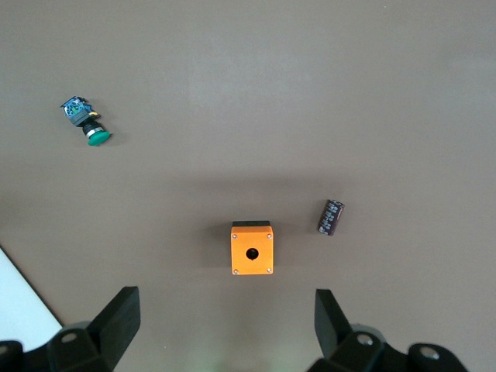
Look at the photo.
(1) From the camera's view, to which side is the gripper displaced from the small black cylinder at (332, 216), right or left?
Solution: left
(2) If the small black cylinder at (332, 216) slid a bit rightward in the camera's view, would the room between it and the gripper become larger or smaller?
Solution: larger
